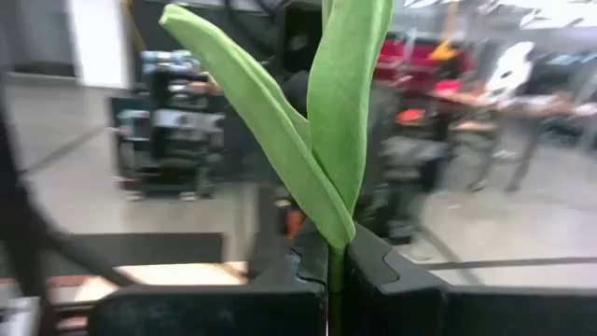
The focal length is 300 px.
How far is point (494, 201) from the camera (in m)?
3.234
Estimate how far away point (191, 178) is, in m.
2.722
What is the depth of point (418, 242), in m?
2.395
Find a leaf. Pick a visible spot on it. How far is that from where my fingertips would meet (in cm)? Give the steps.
Where the fingertips would meet: at (329, 220), depth ≈ 10.9 cm
Leaf: at (340, 87), depth ≈ 8.5 cm
Forward = object depth - fingertip depth = 8.5 - 10.9 = -2.4 cm
Right of the fingertips ≈ 0.1 cm
Down from the fingertips ≈ -4.2 cm
Straight-line distance = √(forward² + right² + down²) = √((-2.4)² + 0.1² + (-4.2)²) = 4.8 cm
